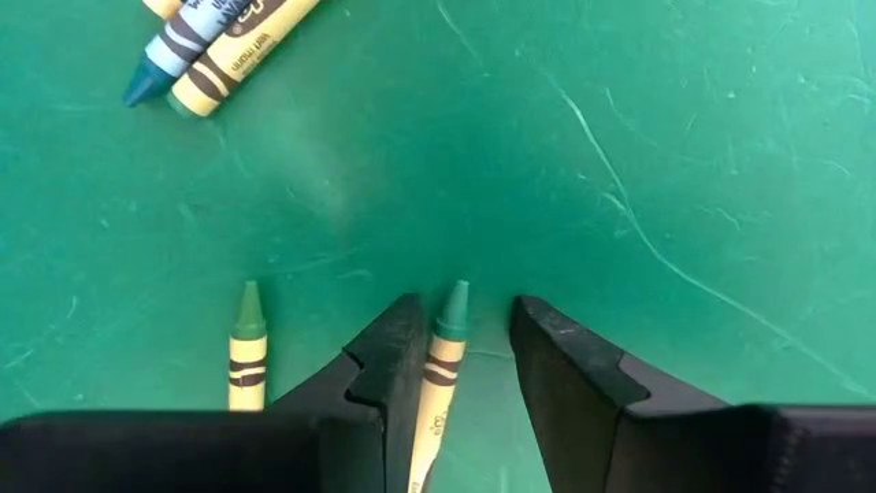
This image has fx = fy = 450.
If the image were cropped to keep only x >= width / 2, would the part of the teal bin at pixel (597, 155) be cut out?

no

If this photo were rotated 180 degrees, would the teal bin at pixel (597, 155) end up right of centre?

no

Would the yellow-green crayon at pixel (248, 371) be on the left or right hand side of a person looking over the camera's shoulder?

left

